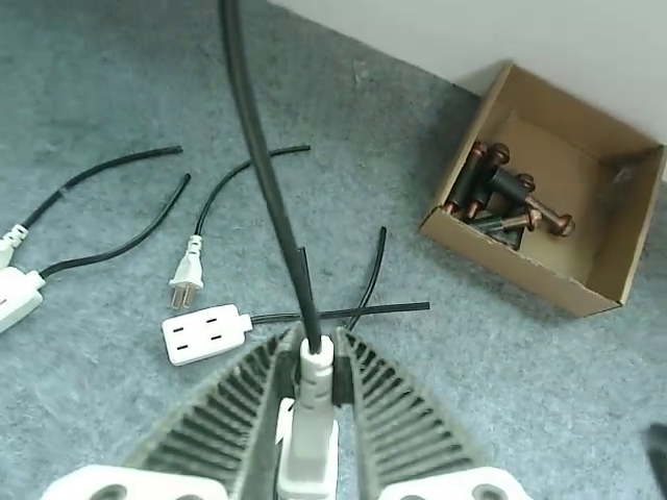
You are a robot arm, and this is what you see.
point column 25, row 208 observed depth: 33.7 centimeters
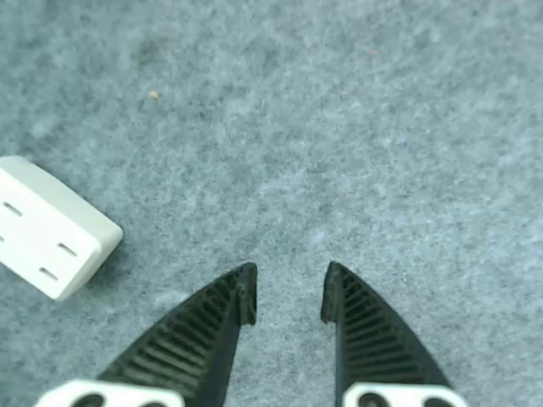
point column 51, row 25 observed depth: 13.0 centimeters
